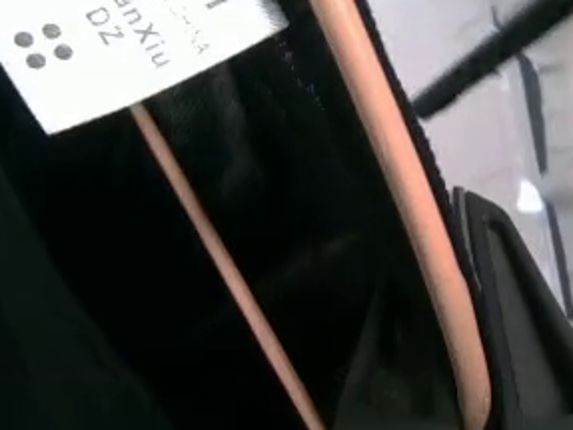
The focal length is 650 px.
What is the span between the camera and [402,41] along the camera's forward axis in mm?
1604

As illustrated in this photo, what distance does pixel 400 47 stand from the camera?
5.239ft

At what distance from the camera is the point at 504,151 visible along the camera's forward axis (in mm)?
1648

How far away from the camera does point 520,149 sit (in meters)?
1.677

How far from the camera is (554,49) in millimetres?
1708

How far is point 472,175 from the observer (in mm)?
1559

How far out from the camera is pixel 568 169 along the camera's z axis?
1561 mm
